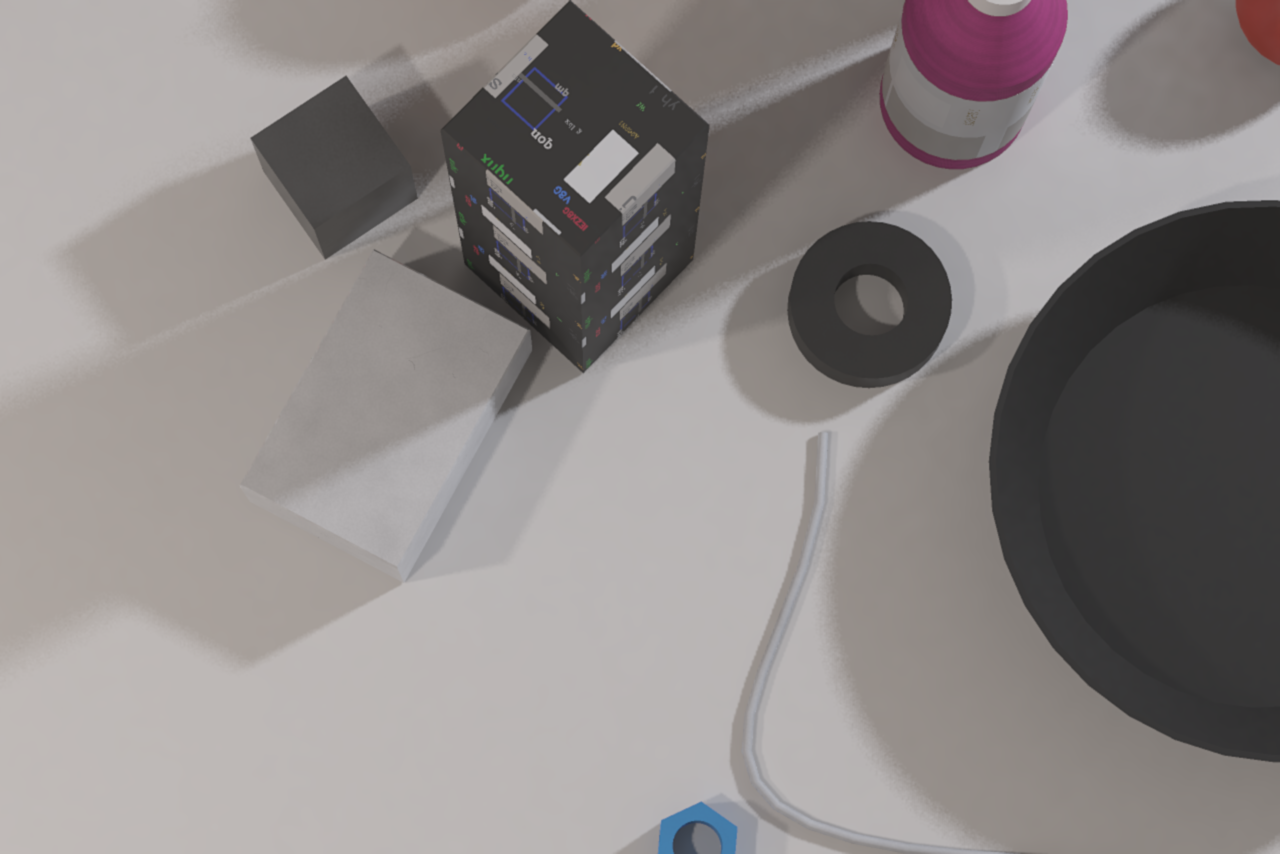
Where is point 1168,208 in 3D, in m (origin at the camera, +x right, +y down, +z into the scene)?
(0.234, -0.097, 1.258)

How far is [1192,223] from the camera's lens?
121.4 centimetres

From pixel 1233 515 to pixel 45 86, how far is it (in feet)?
1.823

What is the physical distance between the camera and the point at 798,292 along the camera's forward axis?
1228 mm

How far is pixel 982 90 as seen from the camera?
1153 millimetres

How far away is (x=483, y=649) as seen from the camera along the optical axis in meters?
1.214

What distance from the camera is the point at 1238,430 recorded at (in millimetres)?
1234

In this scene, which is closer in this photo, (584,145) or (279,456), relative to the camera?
(584,145)

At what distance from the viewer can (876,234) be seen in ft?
4.048

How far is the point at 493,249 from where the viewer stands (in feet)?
3.830

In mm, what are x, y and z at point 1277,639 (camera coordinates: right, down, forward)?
(273, 91, 1215)

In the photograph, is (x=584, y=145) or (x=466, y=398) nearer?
(x=584, y=145)

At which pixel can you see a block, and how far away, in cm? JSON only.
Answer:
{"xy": [335, 167], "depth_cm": 120.5}

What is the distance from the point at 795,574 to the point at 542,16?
0.906ft

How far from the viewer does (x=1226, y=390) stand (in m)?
1.237

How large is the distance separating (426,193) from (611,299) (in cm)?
13.4

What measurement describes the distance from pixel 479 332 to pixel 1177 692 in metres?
0.334
